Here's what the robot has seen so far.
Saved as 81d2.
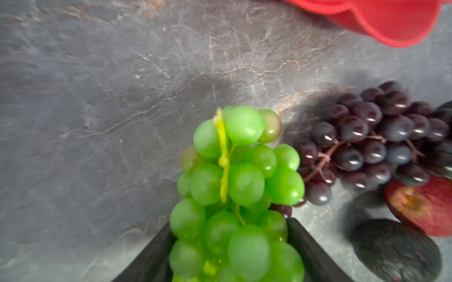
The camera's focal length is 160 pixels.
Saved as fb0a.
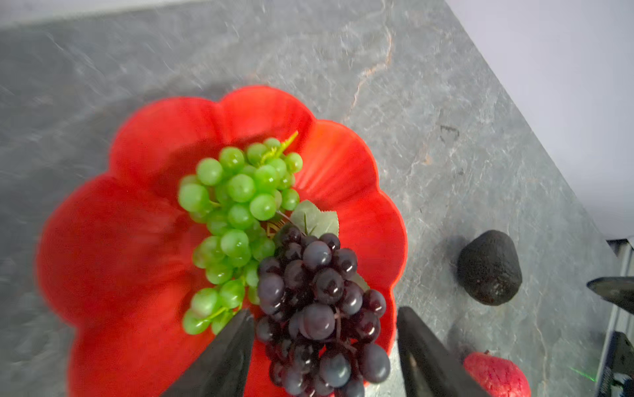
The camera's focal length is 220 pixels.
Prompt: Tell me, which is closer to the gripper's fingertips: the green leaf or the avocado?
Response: the green leaf

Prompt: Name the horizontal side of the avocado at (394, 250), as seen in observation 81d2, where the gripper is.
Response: left

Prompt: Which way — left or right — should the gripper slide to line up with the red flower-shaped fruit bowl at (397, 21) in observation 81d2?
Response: right

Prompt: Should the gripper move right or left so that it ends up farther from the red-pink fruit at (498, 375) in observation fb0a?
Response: left

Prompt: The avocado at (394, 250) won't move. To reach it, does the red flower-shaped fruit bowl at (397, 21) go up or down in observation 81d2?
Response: down

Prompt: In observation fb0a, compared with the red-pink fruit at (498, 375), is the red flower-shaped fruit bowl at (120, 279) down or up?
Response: up

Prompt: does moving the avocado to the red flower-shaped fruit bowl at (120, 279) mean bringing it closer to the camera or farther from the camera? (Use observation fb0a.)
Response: closer

